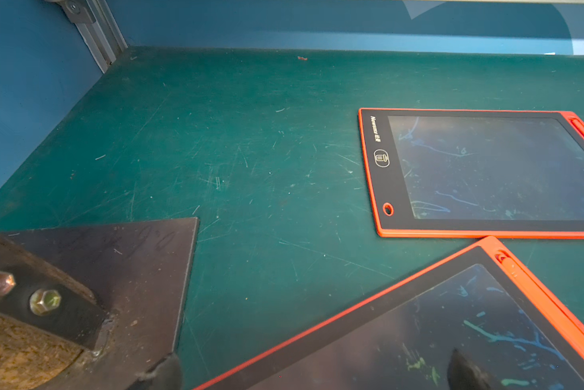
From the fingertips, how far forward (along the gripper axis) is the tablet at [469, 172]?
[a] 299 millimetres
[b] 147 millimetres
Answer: b
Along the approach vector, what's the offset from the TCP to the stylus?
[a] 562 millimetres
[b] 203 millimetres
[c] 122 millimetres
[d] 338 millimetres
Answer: b
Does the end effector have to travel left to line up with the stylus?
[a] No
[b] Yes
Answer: a
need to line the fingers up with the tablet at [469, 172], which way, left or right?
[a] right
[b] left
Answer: a
